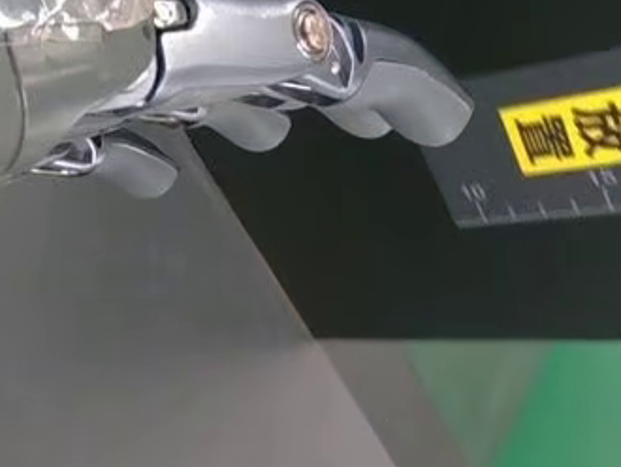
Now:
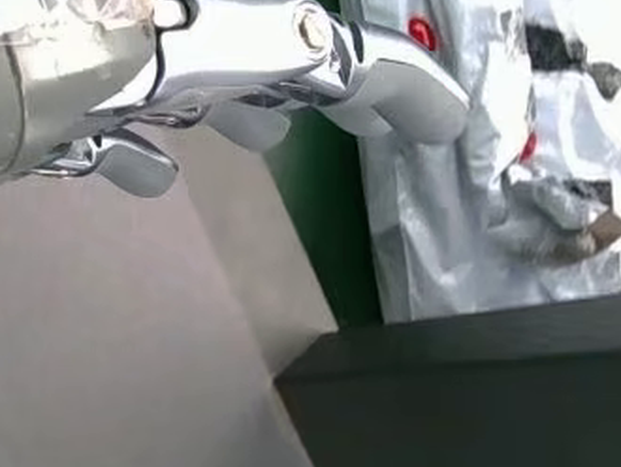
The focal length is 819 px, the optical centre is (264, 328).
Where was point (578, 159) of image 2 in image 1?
out of view
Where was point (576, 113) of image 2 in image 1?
out of view
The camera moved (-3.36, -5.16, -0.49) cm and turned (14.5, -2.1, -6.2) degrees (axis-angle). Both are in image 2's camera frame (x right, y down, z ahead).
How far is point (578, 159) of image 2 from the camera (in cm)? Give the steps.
Match in image 1: out of view, so can't triangulate
Estimated depth ≈ 37.4 cm
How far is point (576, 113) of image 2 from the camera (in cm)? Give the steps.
Match in image 1: out of view, so can't triangulate
Estimated depth ≈ 37.6 cm
